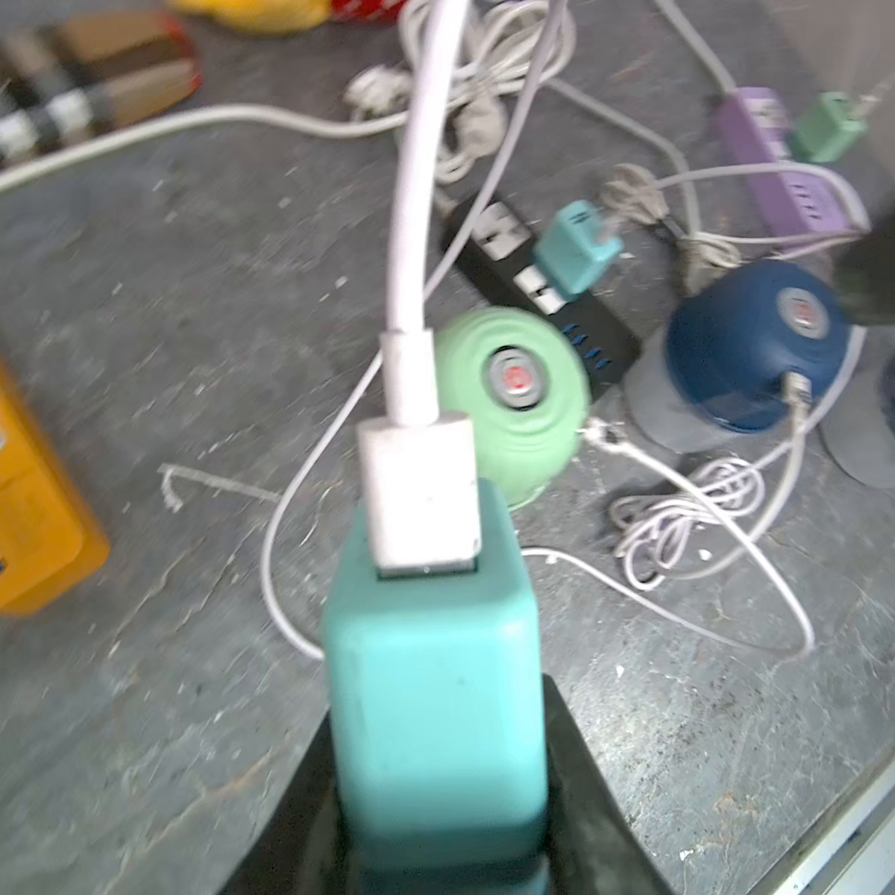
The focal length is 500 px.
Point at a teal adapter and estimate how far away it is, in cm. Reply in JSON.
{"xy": [432, 641], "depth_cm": 6.1}
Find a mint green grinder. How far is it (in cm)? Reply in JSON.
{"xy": [507, 365], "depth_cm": 21.7}
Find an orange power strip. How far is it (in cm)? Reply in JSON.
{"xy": [0, 514], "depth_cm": 22.5}
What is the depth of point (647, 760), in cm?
28.6
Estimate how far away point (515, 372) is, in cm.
21.7
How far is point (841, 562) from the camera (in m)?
0.364
